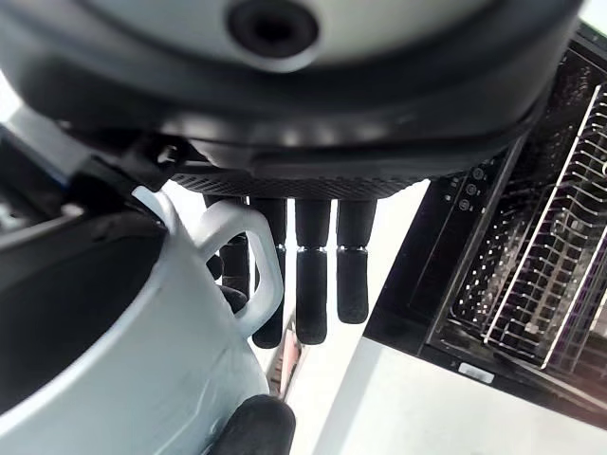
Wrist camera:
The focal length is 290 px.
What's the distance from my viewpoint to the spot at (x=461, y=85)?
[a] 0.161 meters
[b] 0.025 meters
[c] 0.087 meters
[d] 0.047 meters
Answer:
[d]
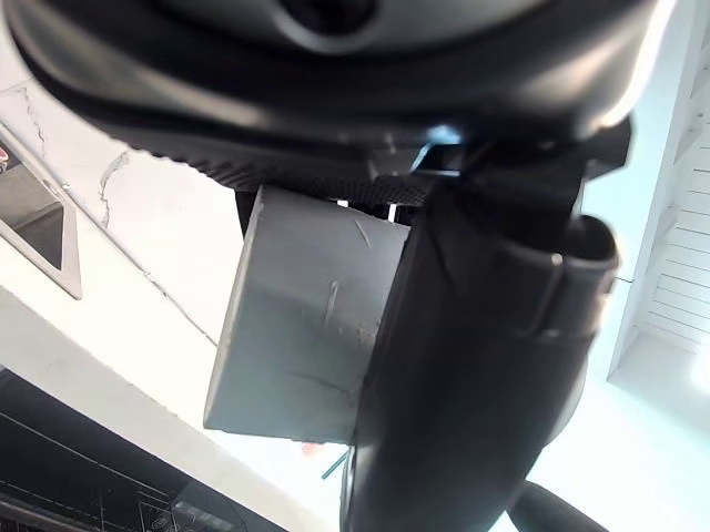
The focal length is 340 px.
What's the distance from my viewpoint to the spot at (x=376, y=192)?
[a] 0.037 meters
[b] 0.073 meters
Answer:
[b]
